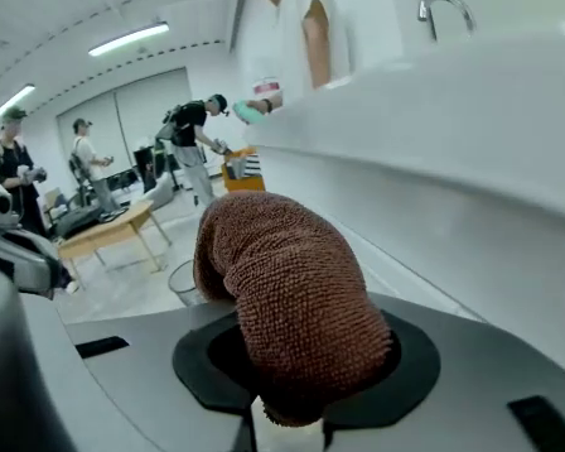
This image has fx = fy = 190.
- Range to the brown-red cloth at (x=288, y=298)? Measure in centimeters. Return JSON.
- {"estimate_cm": 6.4}
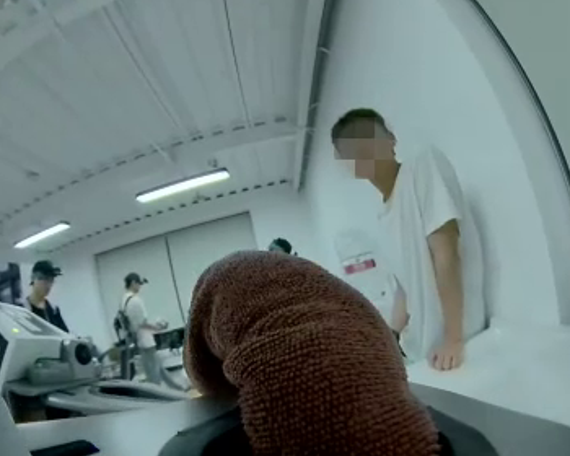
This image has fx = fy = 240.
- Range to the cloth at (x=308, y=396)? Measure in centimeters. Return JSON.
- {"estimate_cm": 5.4}
